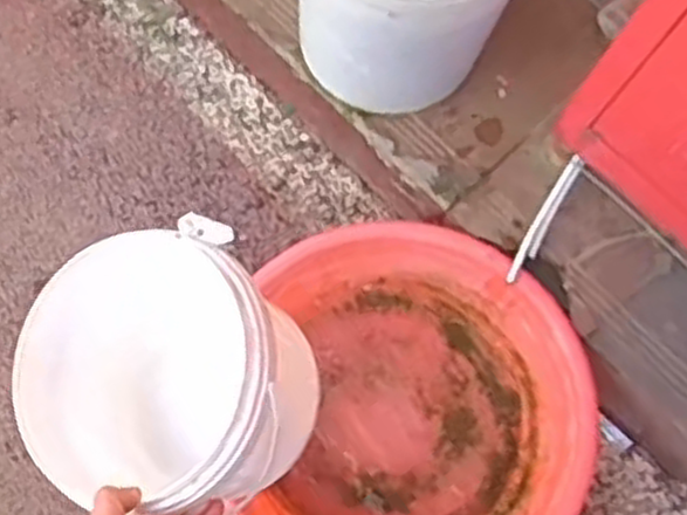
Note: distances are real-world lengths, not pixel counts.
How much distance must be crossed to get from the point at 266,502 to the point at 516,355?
0.417 metres

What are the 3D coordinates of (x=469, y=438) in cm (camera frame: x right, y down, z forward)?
(17.9, 26.5, 134.0)

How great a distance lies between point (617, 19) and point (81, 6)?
835mm

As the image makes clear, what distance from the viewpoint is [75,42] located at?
147.1cm

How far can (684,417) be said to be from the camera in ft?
4.028

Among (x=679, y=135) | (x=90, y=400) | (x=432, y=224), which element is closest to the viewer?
(x=90, y=400)

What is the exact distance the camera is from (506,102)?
136.3 cm

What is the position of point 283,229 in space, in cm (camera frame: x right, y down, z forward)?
(-9.9, -4.3, 143.5)

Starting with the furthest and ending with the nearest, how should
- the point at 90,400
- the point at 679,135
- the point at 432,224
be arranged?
the point at 432,224, the point at 679,135, the point at 90,400

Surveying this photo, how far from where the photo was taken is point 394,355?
1.370 m

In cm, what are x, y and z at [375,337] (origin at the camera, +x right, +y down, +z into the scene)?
(4.3, 12.2, 137.2)

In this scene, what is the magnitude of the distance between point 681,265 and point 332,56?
0.540 metres

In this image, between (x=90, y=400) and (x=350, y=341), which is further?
(x=350, y=341)

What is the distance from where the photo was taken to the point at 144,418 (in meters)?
0.751

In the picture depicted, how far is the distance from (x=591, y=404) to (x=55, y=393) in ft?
2.537

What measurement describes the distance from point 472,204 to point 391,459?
38.4cm

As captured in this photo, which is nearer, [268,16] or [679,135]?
[679,135]

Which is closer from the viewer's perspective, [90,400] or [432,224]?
[90,400]

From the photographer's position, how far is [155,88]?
57.54 inches

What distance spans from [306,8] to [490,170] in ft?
1.114

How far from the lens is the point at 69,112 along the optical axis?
1.442 metres

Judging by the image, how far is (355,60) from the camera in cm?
125.8

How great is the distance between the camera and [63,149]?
1425 mm
